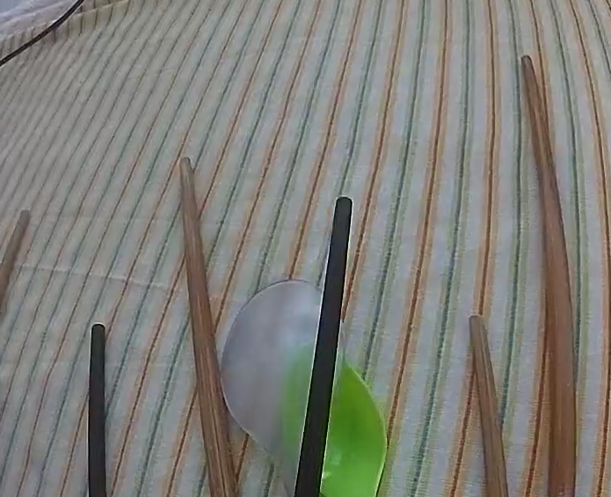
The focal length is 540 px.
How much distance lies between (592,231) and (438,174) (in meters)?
0.05

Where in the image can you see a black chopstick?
(328, 317)

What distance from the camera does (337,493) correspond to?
0.385ft

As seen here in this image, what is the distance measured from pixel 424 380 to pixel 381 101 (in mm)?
104

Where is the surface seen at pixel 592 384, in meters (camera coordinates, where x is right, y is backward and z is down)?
(0.075, -0.123, 0.031)

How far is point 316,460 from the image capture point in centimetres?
11.5

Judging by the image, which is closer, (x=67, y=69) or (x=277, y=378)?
(x=277, y=378)

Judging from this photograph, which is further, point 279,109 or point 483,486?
point 279,109

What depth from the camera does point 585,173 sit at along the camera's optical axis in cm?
15.7

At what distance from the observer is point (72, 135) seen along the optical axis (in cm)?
22.7

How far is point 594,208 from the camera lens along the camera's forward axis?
0.15 m

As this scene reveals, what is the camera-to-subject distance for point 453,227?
6.15 inches

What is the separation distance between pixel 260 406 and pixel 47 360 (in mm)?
80

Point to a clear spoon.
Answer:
(266, 350)

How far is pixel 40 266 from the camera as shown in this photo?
0.19 m

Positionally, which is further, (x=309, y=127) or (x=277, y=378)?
(x=309, y=127)

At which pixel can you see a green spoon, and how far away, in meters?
[354,448], 0.124 meters

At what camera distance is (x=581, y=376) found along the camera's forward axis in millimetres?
125

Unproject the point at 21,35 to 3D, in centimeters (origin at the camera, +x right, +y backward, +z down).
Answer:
(-17.5, -29.5, -14.7)

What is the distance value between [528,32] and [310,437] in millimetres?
182
